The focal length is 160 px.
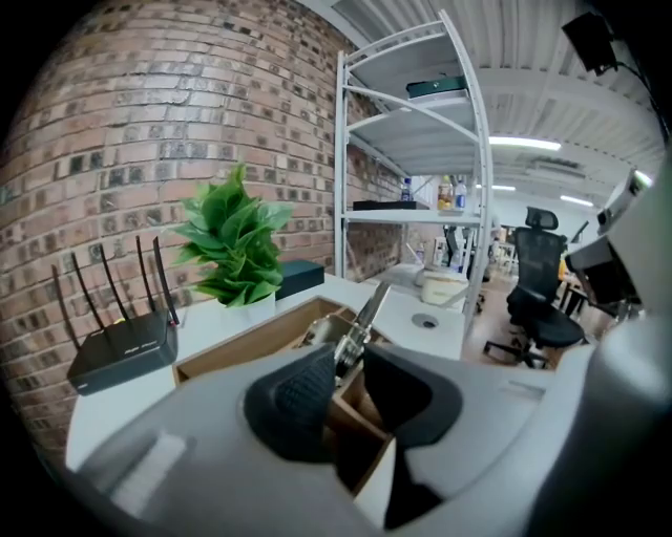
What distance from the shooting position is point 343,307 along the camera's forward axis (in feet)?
0.65

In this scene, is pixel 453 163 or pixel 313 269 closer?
pixel 313 269

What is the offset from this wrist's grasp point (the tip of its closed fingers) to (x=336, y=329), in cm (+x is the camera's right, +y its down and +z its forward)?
(-1.4, 0.8, 3.7)

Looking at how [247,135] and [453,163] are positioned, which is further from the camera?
[453,163]

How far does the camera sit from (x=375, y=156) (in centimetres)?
86.7

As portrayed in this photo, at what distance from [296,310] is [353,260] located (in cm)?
74.2

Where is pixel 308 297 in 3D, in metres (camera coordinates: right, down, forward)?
(-0.100, 0.091, 0.454)

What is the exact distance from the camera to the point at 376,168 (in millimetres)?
939

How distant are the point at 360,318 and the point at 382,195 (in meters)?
1.08

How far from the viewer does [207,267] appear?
15.31 inches

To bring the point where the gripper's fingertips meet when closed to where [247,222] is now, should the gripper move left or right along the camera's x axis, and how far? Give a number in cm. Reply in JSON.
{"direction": "left", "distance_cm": 14.0}

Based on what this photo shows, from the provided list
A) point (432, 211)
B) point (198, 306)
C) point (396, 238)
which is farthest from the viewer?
point (396, 238)

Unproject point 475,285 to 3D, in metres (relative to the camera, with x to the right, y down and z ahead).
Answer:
(0.402, 0.059, 0.397)

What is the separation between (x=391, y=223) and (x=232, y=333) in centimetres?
123.2

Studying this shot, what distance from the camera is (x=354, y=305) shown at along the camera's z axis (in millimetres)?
418

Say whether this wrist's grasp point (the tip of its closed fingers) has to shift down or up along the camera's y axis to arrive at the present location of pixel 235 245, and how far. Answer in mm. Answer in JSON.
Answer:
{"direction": "up", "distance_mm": 82}

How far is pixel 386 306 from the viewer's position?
411mm

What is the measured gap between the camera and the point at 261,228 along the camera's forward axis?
20.8cm

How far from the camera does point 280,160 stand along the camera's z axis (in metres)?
0.49

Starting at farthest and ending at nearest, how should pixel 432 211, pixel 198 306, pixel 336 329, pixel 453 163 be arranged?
pixel 453 163
pixel 432 211
pixel 198 306
pixel 336 329

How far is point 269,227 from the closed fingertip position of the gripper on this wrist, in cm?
19.5

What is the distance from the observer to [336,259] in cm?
74.6

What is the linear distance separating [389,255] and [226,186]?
4.053 feet

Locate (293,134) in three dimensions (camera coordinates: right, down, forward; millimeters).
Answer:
(-189, -509, 493)

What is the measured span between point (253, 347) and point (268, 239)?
167 millimetres

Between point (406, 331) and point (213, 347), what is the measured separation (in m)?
0.33
